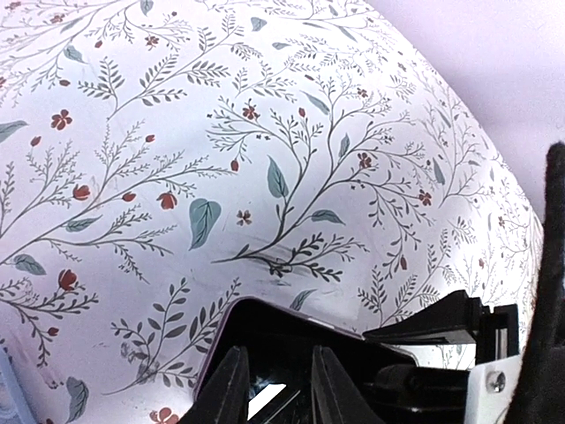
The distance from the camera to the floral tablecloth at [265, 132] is 223 mm.
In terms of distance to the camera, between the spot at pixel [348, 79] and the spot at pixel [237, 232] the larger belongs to the spot at pixel [348, 79].
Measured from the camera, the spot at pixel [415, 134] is 303 mm away.
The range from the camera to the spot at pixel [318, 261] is 199 mm.
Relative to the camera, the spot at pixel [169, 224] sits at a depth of 170 mm.
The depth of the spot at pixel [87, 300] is 136 mm.
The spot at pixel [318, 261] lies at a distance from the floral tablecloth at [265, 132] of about 102 mm.
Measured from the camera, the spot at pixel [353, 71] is 304 mm away.
